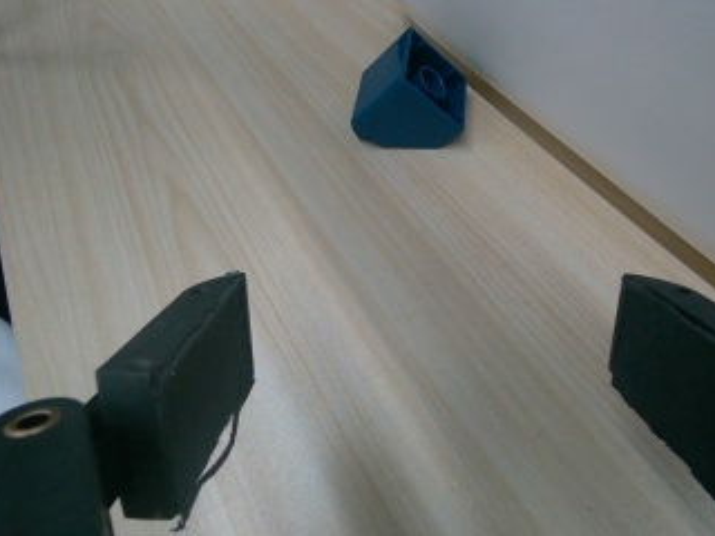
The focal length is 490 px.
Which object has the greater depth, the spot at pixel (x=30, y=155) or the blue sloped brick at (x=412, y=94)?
The spot at pixel (x=30, y=155).
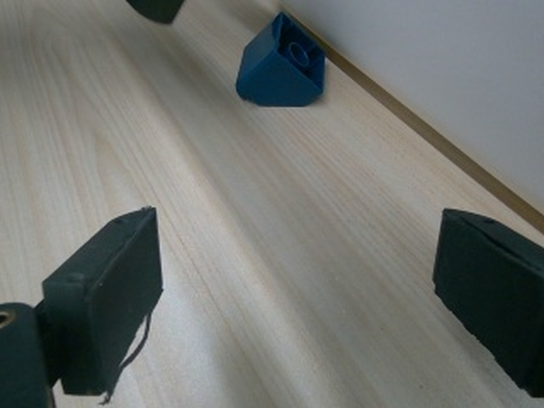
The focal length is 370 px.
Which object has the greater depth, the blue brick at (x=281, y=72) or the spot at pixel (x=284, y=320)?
The blue brick at (x=281, y=72).
